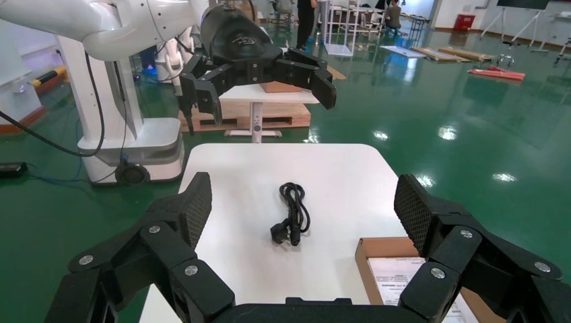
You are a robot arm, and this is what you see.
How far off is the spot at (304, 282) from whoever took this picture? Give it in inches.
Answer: Close to 19.0 inches.
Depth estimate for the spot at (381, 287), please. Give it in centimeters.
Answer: Somewhere near 47.3 centimeters.
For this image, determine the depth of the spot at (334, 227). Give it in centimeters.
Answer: Depth: 58.5 centimeters.
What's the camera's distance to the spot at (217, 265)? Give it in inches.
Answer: 20.2 inches or so.
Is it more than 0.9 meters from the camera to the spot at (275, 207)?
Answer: No.
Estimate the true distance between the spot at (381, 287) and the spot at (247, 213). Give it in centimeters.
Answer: Roughly 29.4 centimeters in a straight line.
